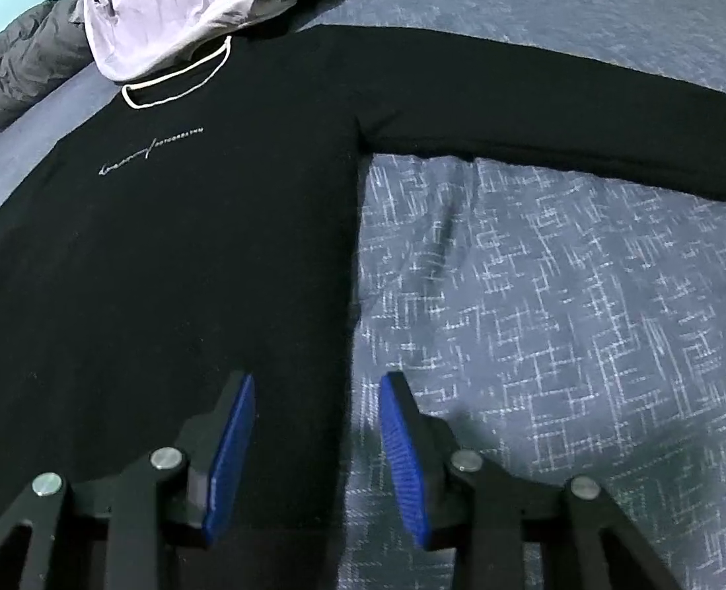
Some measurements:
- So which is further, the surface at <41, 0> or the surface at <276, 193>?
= surface at <41, 0>
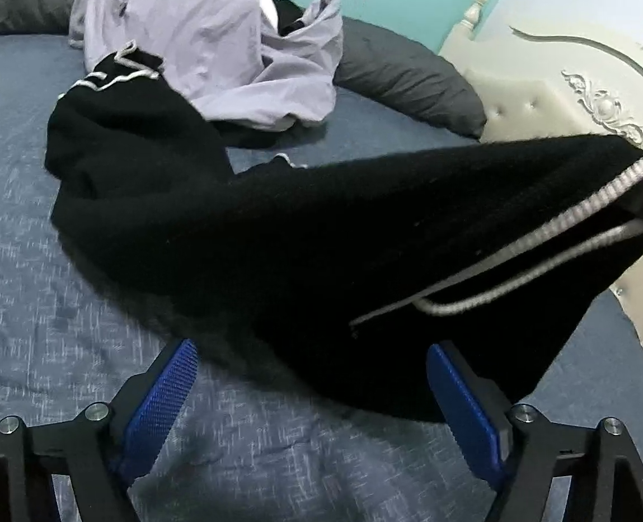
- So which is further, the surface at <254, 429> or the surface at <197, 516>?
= surface at <254, 429>
